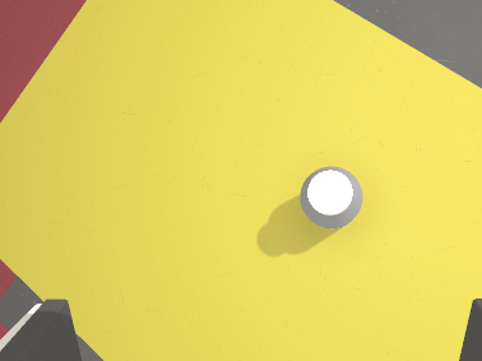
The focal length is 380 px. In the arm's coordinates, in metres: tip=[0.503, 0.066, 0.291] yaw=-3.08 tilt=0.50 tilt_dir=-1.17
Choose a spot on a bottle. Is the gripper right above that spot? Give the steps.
Bottle: at (330, 197)
Where the gripper would land: (321, 256)
Gap right in the image ≈ 0.012 m
Gap up in the image ≈ 0.047 m
Image right, in the arm's axes = (cos(yaw), sin(yaw)) = (cos(-3.08), sin(-3.08)) = (-0.998, -0.062)
Image up, in the arm's axes = (-sin(yaw), cos(yaw)) = (0.062, -0.998)
Move = gap right · image right + gap up · image up = 0.012 · (-0.998, -0.062) + 0.047 · (0.062, -0.998) = (-0.009, -0.048) m
Target = tip + move = (0.503, 0.066) + (-0.009, -0.048) = (0.494, 0.018) m
Distance to move = √((-0.009)² + (-0.048)²) = 0.049 m
Lined up (within 0.02 m)? 0.049 ≥ 0.02, so no
